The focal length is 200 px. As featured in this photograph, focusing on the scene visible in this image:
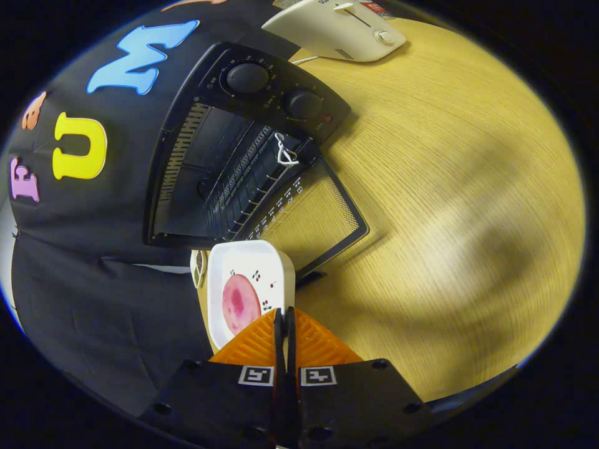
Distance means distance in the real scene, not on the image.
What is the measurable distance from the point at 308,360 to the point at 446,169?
19.3 cm

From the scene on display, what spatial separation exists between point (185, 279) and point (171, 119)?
0.953m

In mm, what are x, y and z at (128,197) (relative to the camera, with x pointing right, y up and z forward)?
(-678, 135, 598)

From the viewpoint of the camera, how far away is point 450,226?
13.9 cm

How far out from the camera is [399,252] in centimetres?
17.3

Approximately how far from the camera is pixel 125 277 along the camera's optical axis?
0.672m

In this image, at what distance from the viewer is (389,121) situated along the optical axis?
181 mm

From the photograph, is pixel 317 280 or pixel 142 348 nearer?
pixel 317 280

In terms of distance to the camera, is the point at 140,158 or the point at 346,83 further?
the point at 140,158

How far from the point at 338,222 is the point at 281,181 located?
87 mm

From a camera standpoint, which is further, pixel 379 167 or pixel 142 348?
pixel 142 348

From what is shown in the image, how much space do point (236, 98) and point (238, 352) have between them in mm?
217

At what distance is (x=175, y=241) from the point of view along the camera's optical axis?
0.962 ft

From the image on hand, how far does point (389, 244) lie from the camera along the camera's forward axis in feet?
0.596

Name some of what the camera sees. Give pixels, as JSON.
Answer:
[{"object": "white toaster", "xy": [337, 28]}, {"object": "red label", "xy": [377, 7]}, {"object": "oven", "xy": [234, 156]}]

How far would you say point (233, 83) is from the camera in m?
0.124

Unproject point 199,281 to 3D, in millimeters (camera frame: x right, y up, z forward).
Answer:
(-315, -206, 573)

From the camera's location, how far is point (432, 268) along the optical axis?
0.480 feet
